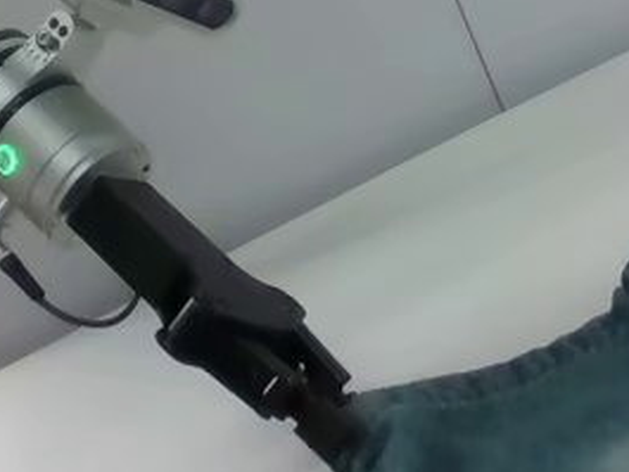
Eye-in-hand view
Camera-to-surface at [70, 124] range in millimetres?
587
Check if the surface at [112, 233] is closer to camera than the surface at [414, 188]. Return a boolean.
True
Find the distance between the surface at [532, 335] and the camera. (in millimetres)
623
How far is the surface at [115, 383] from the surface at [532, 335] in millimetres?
267
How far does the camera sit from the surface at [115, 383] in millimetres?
793
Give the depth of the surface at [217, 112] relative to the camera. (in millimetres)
922
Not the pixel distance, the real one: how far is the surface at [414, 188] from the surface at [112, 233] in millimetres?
347
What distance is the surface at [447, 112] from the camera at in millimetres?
965
